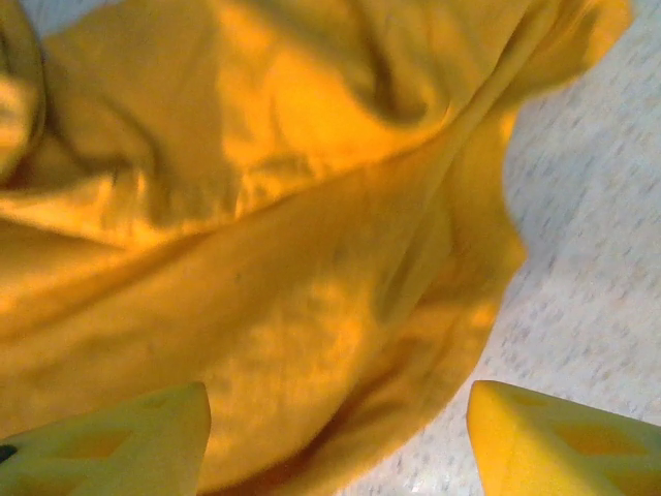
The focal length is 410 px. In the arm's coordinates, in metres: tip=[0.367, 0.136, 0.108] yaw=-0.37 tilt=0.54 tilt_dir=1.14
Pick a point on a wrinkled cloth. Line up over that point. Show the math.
Wrinkled cloth: at (253, 206)
Where the gripper would land: (331, 357)
Offset right in the picture ≈ -0.032 m
Offset up in the picture ≈ 0.061 m
Picture right, in the arm's axes = (cos(yaw), sin(yaw)) = (cos(-0.37), sin(-0.37)) = (0.932, -0.362)
Picture up, in the arm's axes = (-sin(yaw), cos(yaw)) = (0.362, 0.932)
Move = offset right × picture right + offset up × picture up = -0.032 × (0.932, -0.362) + 0.061 × (0.362, 0.932) = (-0.008, 0.068) m
Target = tip + move = (0.367, 0.136) + (-0.008, 0.068) = (0.359, 0.204) m
Distance to move = √((-0.008)² + 0.068²) = 0.068 m
Already lined up (within 0.02 m)? 0.068 ≥ 0.02, so no
